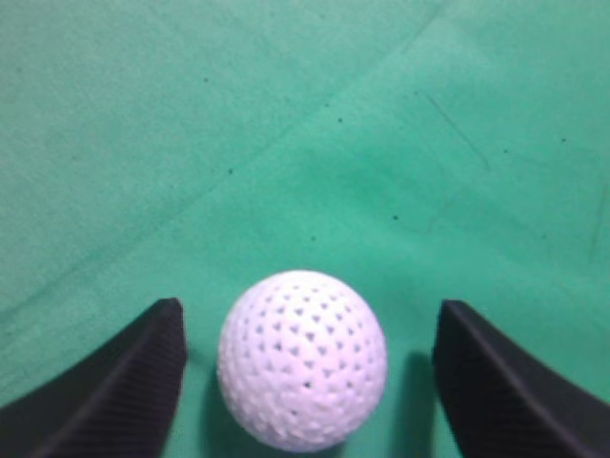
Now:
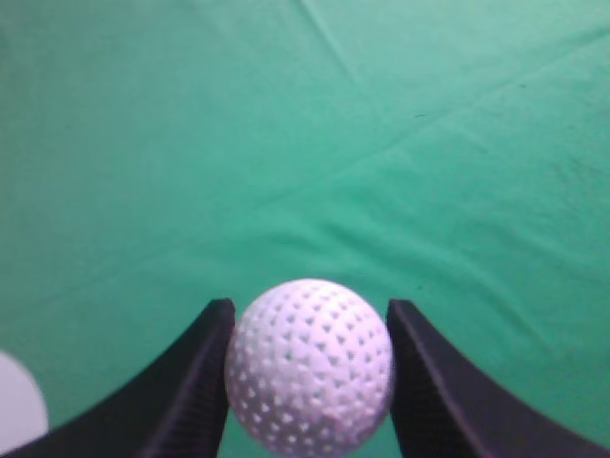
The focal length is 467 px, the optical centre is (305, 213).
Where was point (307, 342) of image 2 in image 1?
moved
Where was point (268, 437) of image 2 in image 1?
moved
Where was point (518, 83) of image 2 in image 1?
out of view
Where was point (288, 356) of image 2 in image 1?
moved
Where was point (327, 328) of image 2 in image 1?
moved
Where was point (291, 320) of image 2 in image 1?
moved
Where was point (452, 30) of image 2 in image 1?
out of view
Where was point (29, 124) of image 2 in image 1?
out of view
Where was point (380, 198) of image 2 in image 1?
[407, 164]
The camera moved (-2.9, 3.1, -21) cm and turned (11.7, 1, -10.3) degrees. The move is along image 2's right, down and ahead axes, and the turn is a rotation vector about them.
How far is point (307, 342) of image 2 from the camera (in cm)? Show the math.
In image 1: it moved, so can't triangulate
Estimated depth: about 9.2 cm
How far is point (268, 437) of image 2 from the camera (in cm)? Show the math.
In image 1: it moved, so can't triangulate
Estimated depth: about 9.3 cm
